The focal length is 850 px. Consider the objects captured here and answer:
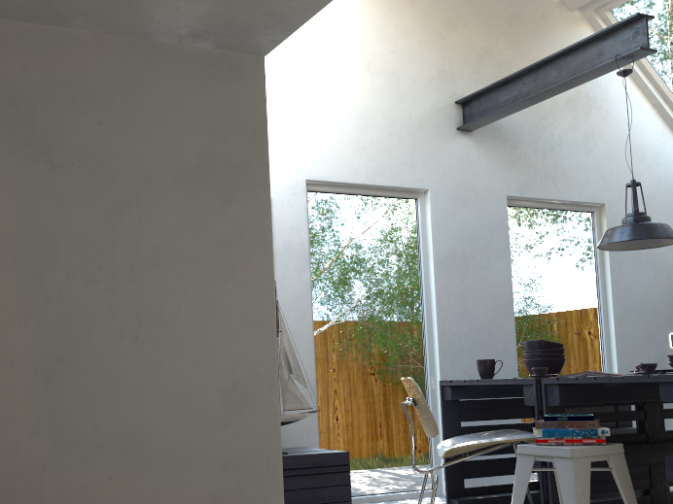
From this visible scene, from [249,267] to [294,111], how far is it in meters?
2.54

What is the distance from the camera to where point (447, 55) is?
6402 mm

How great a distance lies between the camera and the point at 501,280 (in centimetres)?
634

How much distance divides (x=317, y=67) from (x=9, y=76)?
309cm

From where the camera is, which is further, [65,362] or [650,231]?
[650,231]

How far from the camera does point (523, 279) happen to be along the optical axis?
6.55m

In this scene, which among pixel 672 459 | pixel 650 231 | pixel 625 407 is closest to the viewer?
pixel 672 459

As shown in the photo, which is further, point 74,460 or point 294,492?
point 294,492

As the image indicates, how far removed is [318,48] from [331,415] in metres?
2.45

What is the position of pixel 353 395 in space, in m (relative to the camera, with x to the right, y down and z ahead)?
(0.10, 0.96, 5.67)

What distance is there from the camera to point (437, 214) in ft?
20.1

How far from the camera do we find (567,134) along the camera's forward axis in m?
6.89

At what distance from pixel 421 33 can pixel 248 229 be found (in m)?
3.43

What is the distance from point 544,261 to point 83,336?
4.48 meters

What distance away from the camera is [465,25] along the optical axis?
653cm

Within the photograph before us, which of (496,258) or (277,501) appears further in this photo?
(496,258)

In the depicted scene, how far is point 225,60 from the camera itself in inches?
134

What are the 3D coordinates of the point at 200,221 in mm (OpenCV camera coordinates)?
(-520, -116, 3250)

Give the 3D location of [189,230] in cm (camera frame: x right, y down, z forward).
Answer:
(-56, -8, 322)

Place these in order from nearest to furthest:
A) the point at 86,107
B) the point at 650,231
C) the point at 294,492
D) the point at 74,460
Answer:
the point at 74,460 → the point at 86,107 → the point at 294,492 → the point at 650,231

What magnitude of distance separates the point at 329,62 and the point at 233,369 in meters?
3.17

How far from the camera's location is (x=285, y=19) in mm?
3178

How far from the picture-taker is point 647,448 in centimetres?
446
